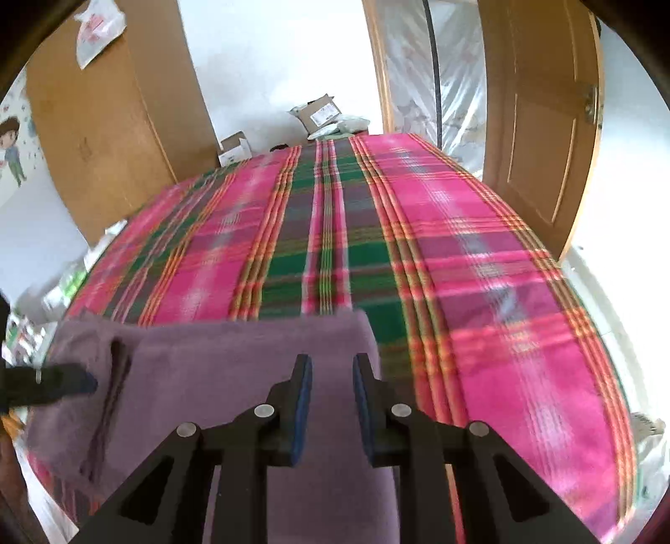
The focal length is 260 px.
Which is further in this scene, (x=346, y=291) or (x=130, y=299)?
(x=130, y=299)

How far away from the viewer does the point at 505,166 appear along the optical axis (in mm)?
1274

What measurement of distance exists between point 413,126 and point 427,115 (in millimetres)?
137

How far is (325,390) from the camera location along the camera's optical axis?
0.134m

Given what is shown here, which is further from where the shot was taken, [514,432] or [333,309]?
[333,309]

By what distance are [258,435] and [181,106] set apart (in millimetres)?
1399

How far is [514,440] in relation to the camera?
0.349 ft

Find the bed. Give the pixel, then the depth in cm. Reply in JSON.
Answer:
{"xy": [482, 260], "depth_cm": 20.7}

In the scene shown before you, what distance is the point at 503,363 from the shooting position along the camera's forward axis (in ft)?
0.464

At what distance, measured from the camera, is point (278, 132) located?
124.0cm

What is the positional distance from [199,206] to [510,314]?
0.487m

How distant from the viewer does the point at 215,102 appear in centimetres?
105.2

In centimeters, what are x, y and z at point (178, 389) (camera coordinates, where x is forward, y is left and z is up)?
(14.4, 10.5, -6.5)

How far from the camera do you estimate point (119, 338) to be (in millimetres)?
172

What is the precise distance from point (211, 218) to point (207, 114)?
1.280 meters

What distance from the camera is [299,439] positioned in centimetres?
6.9

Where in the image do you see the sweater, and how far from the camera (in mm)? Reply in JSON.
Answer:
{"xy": [235, 356], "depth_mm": 153}

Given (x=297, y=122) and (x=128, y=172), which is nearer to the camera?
(x=128, y=172)

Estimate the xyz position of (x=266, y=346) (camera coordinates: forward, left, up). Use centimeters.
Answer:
(15.5, 4.1, -3.3)
